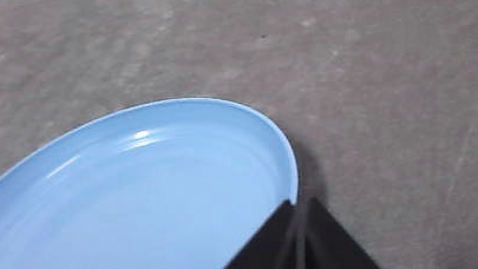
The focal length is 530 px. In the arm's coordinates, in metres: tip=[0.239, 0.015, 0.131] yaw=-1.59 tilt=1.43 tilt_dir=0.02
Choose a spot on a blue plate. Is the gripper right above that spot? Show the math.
Blue plate: pixel (84, 247)
Going straight down, the gripper lands: below the image
Offset right in the image: about -0.154 m
Offset up in the image: about 0.124 m
Image right, in the arm's axes = (cos(yaw), sin(yaw)) = (cos(-1.59), sin(-1.59)) = (-0.019, -1.000)
Image up, in the arm's axes = (-sin(yaw), cos(yaw)) = (1.000, -0.019)
Move = offset right * image right + offset up * image up = -0.154 * (-0.019, -1.000) + 0.124 * (1.000, -0.019) = (0.127, 0.152) m
Target = tip + move = (0.239, 0.015) + (0.127, 0.152) = (0.366, 0.167) m
Distance to move = sqrt(0.127^2 + 0.152^2) = 0.198 m
Lined up (within 0.02 m)? 0.198 >= 0.02, so no
